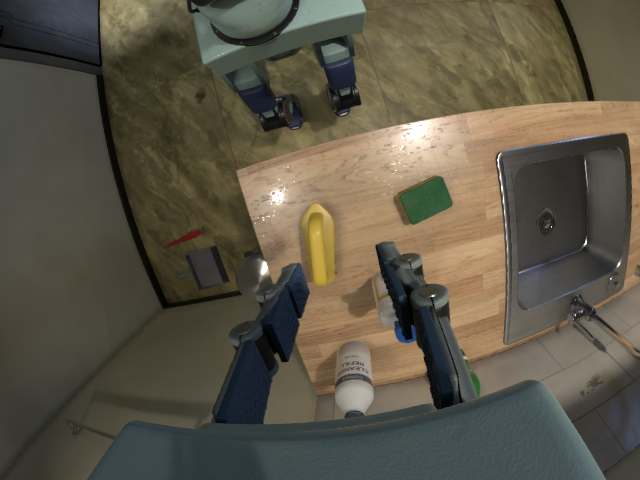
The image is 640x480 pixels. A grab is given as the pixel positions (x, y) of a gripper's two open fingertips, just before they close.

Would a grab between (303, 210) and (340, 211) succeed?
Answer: No

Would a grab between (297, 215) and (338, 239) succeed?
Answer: Yes

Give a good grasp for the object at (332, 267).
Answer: [[300, 245], [337, 248]]

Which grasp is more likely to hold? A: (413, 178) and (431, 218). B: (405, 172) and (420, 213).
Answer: A

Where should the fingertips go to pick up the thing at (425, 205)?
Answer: [[414, 178], [431, 217]]

